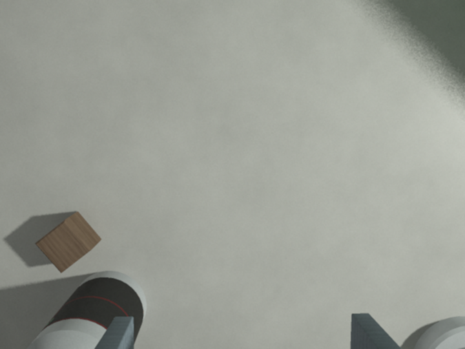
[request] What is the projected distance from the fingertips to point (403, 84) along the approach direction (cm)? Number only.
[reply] 19.5
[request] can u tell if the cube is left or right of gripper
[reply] left
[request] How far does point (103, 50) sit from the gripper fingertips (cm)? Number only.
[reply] 26.9
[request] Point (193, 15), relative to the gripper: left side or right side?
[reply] left
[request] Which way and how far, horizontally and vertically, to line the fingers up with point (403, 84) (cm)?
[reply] 15.0 to the right, 12.5 up
